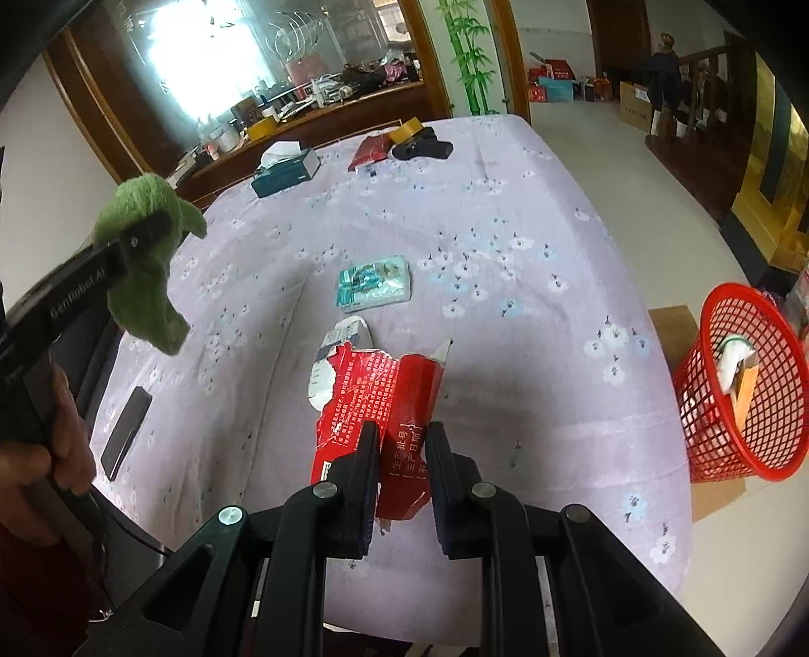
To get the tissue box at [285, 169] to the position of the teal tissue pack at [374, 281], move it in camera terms 8.6 in to the right, 12.6 in down and 9.7 in back.
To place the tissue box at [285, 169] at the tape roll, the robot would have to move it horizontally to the right in the image.
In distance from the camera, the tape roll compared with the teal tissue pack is farther.
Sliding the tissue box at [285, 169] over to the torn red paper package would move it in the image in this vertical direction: down.
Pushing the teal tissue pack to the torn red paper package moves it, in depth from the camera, closer
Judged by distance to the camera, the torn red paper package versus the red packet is closer.
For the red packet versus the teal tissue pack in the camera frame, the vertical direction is up.
